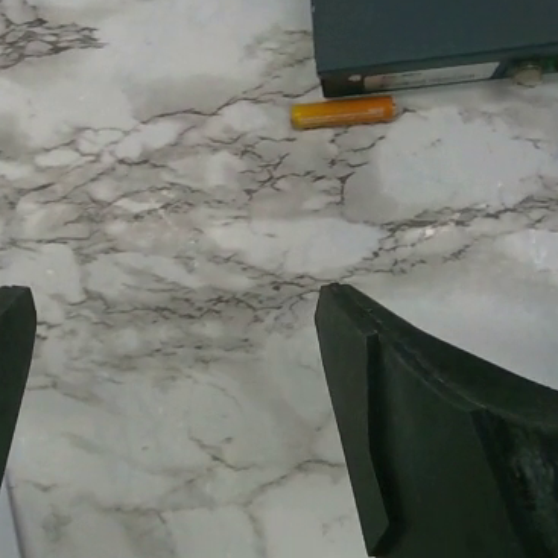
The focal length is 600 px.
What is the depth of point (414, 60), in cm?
21.5
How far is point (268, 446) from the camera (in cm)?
26.0
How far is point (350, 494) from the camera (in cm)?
24.9
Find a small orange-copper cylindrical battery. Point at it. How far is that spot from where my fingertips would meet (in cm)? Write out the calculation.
Where the fingertips would meet: pixel (174, 301), depth ≈ 14.9 cm
Small orange-copper cylindrical battery: pixel (335, 113), depth ≈ 25.5 cm
Forward = object depth - fingertip depth = 25.5 - 14.9 = 10.6 cm
Right of the fingertips ≈ 6.4 cm
Down from the fingertips ≈ -6.6 cm
Distance = sqrt(forward^2 + right^2 + down^2) = sqrt(10.6^2 + 6.4^2 + (-6.6)^2) = 14.0 cm
